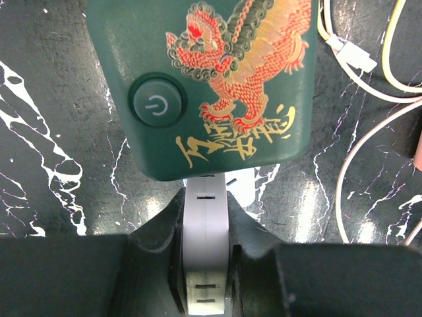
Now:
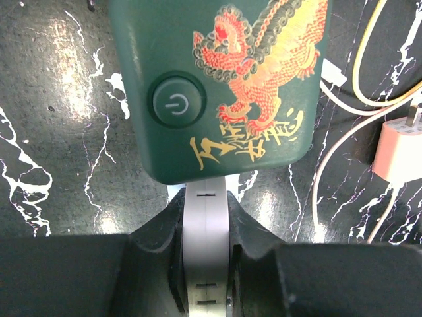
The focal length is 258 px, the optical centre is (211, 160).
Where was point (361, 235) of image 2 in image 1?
[402, 234]
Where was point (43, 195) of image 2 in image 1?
[76, 183]
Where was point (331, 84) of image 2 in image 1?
[359, 70]
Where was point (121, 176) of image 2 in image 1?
hidden
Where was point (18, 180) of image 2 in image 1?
[54, 170]
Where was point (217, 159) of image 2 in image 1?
[205, 157]
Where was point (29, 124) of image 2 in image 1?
[59, 120]
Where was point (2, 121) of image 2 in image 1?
[38, 118]
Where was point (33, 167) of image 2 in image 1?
[65, 159]
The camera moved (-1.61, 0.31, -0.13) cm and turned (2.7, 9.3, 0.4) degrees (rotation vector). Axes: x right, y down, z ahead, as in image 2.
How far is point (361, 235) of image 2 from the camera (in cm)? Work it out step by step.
In image 1: (402, 234)
Lens distortion: small
Corrected for the turn = (402, 234) rotated by (-2.7, -9.3, -0.4) degrees = (346, 238)
Disparity in x = 346 - 361 = -15 px
Pixels from centre = 346 - 211 = 135 px
Depth = (focal length * move right - pixels from centre * move ahead) / disparity = (258 * (-1.61) - 135 * (-0.13)) / (-15) = (-415.38 - (-17.55)) / (-15) = -397.83 / (-15) = 26.5 cm
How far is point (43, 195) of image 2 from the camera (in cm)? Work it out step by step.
In image 1: (76, 183)
Lens distortion: small
Corrected for the turn = (76, 183) rotated by (-2.7, -9.3, -0.4) degrees = (16, 200)
Disparity in x = 16 - 43 = -27 px
Pixels from centre = 16 - 211 = -195 px
Depth = (focal length * move right - pixels from centre * move ahead) / disparity = (258 * (-1.61) - (-195) * (-0.13)) / (-27) = (-415.38 - 25.35) / (-27) = -440.73 / (-27) = 16.3 cm
